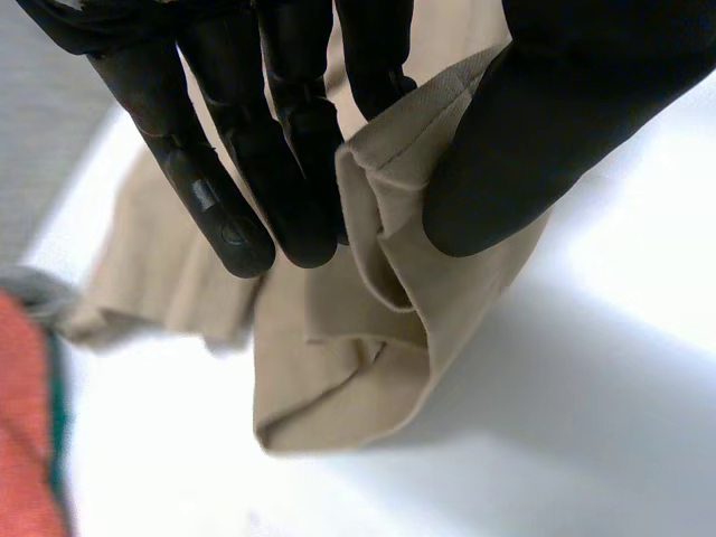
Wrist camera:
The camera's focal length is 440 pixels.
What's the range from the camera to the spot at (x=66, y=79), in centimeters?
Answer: about 58.8 centimeters
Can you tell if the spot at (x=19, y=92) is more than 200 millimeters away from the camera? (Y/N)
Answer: Y
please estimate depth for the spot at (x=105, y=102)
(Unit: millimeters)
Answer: about 627 millimeters
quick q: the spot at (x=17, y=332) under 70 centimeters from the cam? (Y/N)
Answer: Y
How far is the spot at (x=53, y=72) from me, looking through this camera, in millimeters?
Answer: about 577 millimeters
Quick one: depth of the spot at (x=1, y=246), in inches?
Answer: about 23.2 inches
